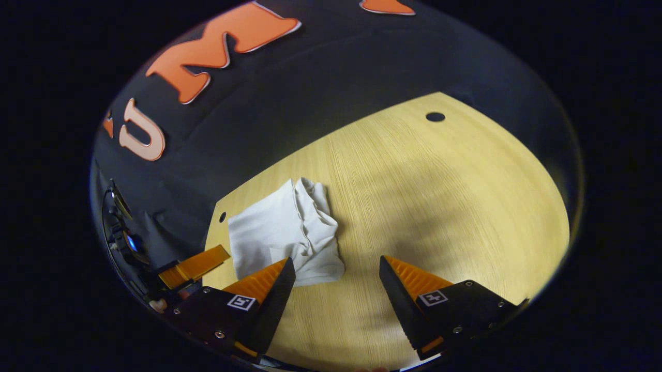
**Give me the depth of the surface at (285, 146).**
54.2 cm

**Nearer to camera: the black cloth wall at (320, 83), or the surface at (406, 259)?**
the surface at (406, 259)

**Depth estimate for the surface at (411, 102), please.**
43.0 cm

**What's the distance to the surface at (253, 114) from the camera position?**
38.9 cm

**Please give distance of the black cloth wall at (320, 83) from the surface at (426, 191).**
38.9 cm

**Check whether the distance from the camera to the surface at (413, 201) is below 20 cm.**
no

